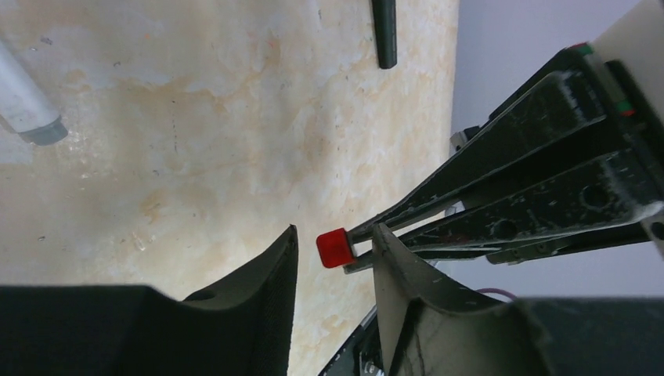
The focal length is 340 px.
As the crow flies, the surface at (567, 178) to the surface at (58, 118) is 174 mm.
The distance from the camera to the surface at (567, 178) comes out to 113 mm.
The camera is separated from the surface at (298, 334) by 273 mm.
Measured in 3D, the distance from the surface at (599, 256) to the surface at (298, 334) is 567 mm.
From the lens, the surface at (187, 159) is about 167 mm away.
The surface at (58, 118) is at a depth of 114 mm.
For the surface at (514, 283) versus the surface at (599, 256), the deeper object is the surface at (514, 283).
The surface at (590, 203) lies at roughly 109 mm from the camera.
